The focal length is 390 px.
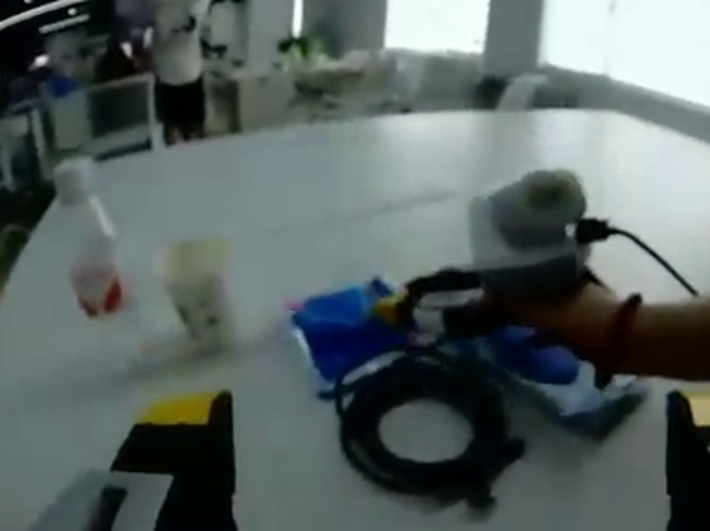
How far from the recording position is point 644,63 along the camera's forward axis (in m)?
1.654

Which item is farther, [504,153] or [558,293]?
[504,153]

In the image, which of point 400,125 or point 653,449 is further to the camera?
point 400,125

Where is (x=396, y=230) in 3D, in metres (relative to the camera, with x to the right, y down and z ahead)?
(0.053, -0.045, 0.502)

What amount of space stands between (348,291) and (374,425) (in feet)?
0.421

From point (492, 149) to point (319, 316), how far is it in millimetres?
697

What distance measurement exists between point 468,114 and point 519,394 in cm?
117.6

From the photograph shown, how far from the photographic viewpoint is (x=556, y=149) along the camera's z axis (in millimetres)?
859

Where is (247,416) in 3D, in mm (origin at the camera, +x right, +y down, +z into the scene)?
(-83, 110, 266)

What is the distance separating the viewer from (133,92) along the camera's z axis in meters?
1.791

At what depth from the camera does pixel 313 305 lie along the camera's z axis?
32.4 centimetres

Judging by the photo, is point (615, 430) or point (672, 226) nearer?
point (615, 430)

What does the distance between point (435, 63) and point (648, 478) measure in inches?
99.07

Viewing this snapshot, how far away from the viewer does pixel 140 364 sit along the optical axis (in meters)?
0.305

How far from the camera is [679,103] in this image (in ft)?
5.014

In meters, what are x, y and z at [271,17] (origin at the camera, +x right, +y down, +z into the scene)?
(-1.376, -3.379, 4.629)

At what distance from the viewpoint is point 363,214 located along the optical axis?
0.547 meters

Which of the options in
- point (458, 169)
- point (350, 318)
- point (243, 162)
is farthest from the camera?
point (243, 162)

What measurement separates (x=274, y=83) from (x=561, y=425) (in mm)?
3156

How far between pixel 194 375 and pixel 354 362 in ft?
0.447

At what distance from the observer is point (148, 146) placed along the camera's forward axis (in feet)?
6.526

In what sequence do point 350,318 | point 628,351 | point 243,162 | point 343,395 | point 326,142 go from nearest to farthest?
point 628,351 → point 343,395 → point 350,318 → point 243,162 → point 326,142

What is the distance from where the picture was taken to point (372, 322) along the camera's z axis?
323 millimetres
